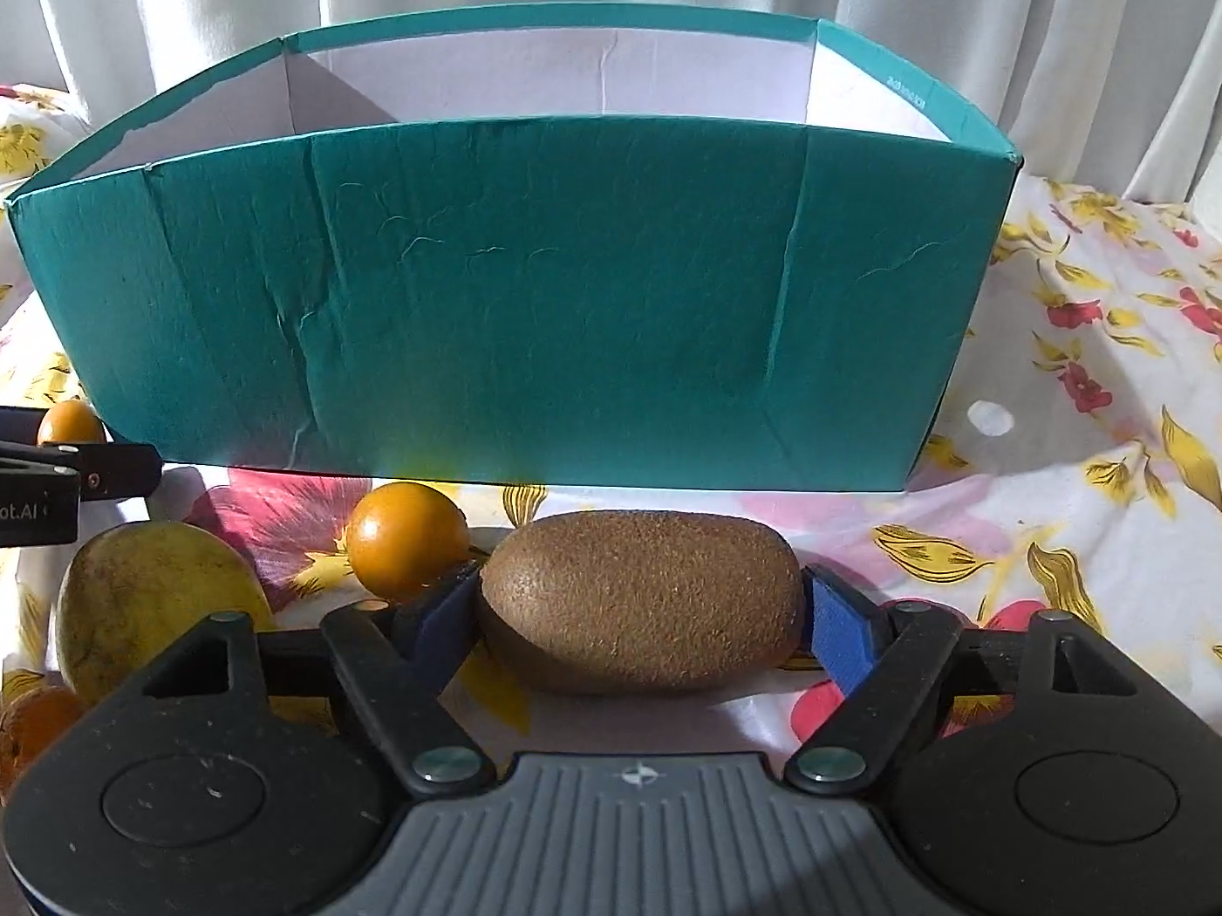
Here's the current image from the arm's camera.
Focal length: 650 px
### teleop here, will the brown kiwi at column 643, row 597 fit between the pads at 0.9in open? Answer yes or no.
No.

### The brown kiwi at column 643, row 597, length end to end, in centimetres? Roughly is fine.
Estimated 6cm.

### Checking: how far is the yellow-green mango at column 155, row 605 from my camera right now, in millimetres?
Estimated at 94mm.

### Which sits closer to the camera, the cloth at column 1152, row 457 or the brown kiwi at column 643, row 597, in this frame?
The brown kiwi is closest.

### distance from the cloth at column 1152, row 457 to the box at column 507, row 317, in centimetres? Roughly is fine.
24cm

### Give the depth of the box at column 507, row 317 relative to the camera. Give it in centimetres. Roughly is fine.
Approximately 14cm.

